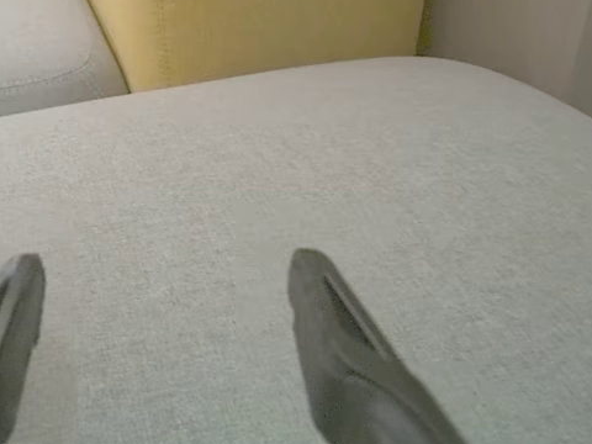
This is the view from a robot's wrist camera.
Check: the spot at pixel x=526, y=93 nearer than 200 mm to camera? Reply YES or NO.
=> NO
Camera-to-spot at pixel x=549, y=317 range? Tell me briefly.
=> Roughly 288 mm.
Does the spot at pixel x=179, y=323 lie farther from the camera than the spot at pixel x=566, y=249? Reply YES or NO.
=> NO
How far into the scene is the spot at pixel x=375, y=43, counting from the camera? Tell me briefly.
=> Depth: 675 mm.
Compute the norm of the vector from the spot at pixel x=375, y=43 to the spot at pixel x=239, y=406. Tell me briefly.
=> roughly 520 mm
How much distance separates the camera from the spot at pixel x=239, y=406? Tell me briefly.
=> It's about 235 mm away.
What depth would a depth sensor at the camera report for the spot at pixel x=216, y=222? Tell me briefly.
=> 322 mm, roughly.
Estimate the true distance between the spot at pixel x=216, y=222 and the spot at pixel x=549, y=317. Tell me briefly.
=> My estimate is 157 mm.
